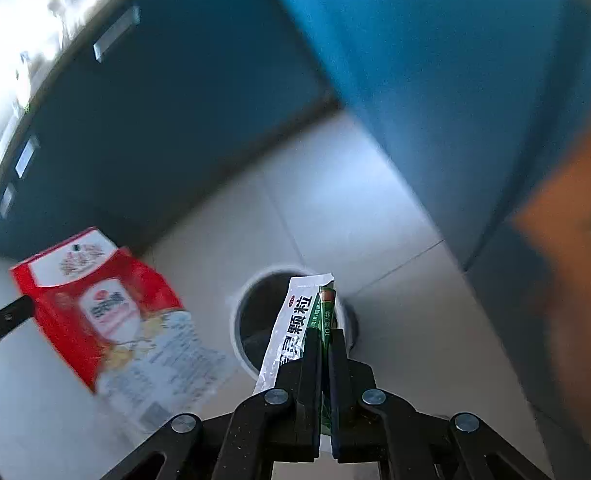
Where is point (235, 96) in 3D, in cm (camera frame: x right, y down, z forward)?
(-17.2, -39.4, 74.8)

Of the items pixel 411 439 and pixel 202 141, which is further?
pixel 202 141

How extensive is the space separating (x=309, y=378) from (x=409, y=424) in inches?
1.38

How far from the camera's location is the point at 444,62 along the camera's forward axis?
202 millimetres

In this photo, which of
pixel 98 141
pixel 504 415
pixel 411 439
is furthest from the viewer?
pixel 98 141

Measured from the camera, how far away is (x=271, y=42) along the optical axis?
635mm

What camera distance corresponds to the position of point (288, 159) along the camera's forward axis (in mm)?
940

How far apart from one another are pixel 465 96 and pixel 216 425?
0.282 metres

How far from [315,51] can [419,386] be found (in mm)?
860

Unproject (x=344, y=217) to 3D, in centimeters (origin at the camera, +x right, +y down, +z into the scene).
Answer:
(13.1, -6.2, 79.9)

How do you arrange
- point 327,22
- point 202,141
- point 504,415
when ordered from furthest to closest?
1. point 202,141
2. point 504,415
3. point 327,22

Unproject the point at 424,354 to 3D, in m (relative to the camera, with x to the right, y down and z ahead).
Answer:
(0.295, 0.265, 0.614)

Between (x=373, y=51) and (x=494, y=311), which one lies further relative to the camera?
(x=494, y=311)

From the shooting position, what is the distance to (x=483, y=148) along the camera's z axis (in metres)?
0.239

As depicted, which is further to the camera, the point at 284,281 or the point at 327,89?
the point at 327,89

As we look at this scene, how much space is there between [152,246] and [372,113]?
988 mm

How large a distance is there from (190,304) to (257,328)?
18.68 inches

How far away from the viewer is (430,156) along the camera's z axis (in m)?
0.417

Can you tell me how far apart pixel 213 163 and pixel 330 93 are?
43.5cm

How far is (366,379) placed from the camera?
0.085 meters

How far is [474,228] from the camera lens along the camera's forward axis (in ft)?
1.325

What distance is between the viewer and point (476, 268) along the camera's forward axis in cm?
49.3

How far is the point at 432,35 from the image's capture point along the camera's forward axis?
0.618 ft
